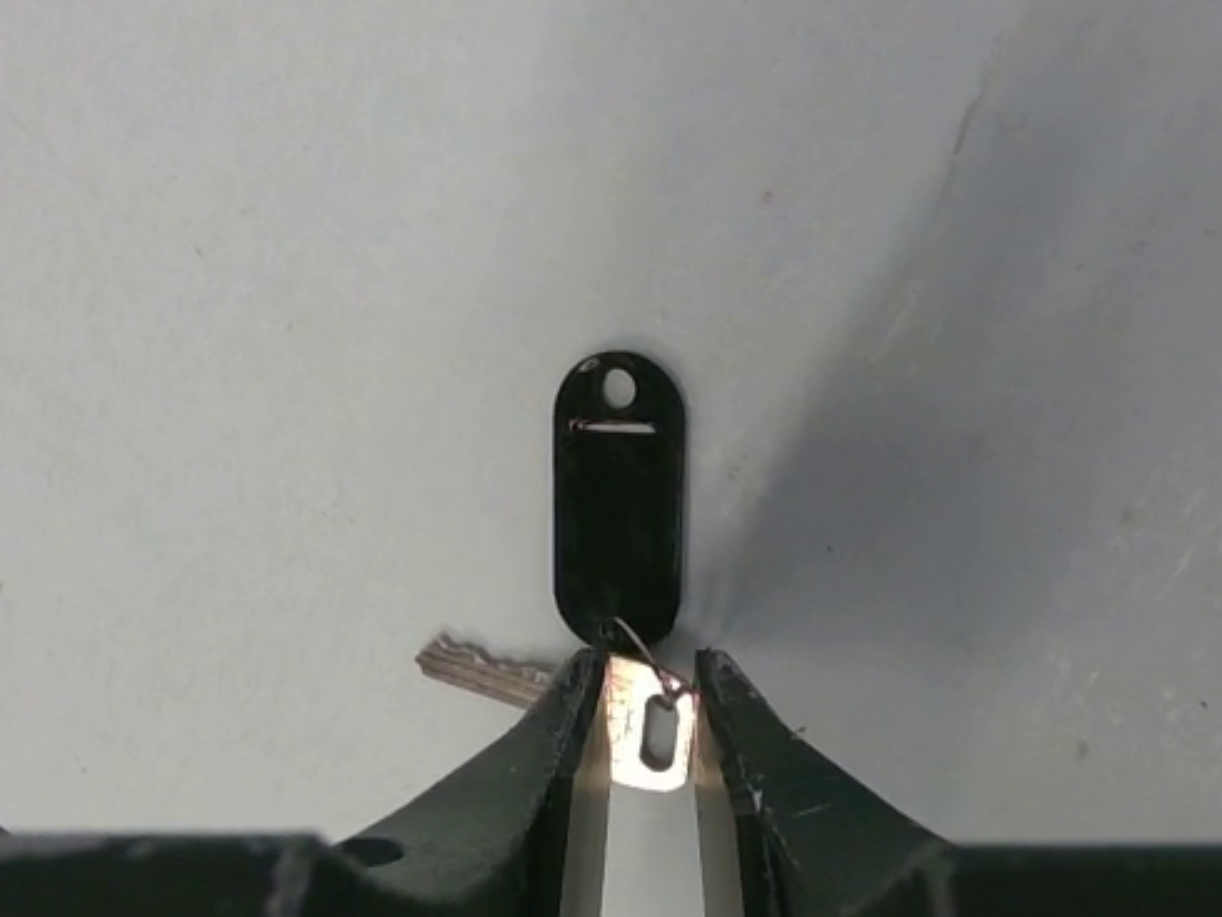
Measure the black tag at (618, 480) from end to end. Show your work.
Real size ~ 4.8 cm
Edges: (618, 353), (618, 650)
Apparent size = 650 - 353 = 297 px
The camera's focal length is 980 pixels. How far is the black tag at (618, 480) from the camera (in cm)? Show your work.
Depth = focal length * real size / apparent size = 980 * 4.8 / 297 = 15.8 cm
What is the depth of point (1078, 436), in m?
0.135
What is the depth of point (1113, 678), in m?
0.140
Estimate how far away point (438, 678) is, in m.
0.179
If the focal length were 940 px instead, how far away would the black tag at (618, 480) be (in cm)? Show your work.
Depth = focal length * real size / apparent size = 940 * 4.8 / 297 = 15.2 cm
